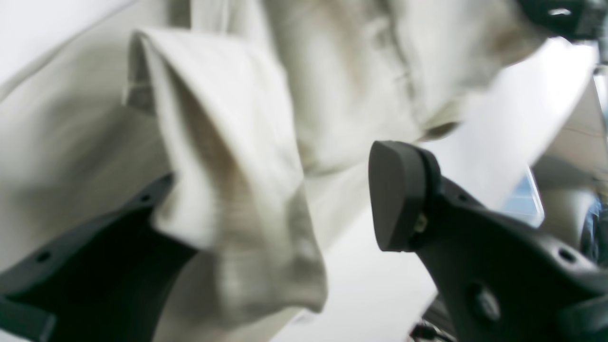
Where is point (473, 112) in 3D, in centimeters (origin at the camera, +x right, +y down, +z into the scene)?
(16.8, -6.2, 26.1)

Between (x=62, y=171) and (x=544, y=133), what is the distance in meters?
0.470

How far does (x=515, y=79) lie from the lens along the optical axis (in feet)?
0.955

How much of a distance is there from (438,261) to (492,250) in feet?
0.062

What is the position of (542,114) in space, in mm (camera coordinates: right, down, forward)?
(295, -75, 322)

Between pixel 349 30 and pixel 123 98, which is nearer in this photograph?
pixel 123 98

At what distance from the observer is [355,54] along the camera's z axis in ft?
0.595

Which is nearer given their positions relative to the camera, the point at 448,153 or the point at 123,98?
the point at 123,98

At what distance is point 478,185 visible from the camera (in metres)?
0.271

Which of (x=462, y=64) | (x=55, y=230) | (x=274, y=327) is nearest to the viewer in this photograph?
(x=55, y=230)

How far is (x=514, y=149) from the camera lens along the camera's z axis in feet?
0.977

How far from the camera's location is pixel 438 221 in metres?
0.076

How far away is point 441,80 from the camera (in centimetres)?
22.5

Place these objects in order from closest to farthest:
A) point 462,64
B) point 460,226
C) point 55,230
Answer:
point 460,226, point 55,230, point 462,64

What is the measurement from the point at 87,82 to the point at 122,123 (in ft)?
0.078

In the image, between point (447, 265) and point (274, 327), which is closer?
point (447, 265)

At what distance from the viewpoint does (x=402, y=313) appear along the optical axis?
0.221m

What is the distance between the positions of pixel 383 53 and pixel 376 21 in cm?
2.3

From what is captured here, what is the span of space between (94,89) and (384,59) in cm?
18.3

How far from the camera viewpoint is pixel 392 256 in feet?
0.707

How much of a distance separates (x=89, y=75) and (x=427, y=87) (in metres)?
0.230

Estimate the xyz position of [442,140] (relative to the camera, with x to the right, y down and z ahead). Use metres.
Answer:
(0.127, -0.032, 0.244)

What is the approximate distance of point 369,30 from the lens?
0.186 metres
